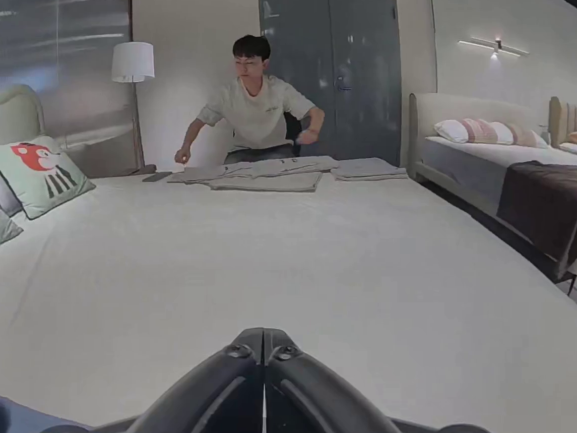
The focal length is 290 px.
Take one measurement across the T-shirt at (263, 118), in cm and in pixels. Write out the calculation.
Real size ≈ 49.6 cm
Edges: (225, 85), (286, 138)
Size in the image = √((286 - 225)² + (138 - 85)²) = 81 px
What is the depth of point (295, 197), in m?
0.893
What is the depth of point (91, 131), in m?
2.001
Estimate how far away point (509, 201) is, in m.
1.359
